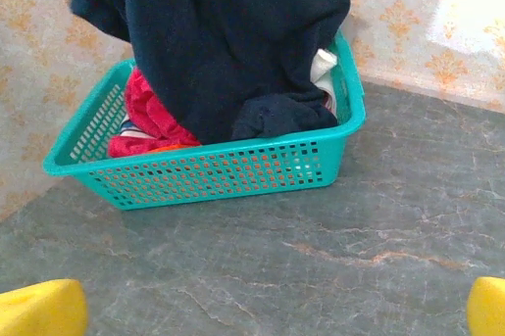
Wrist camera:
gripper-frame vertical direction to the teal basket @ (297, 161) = Down.
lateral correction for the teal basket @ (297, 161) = Right.
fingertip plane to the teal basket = 0.29 m.
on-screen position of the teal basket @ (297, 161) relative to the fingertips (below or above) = Above.
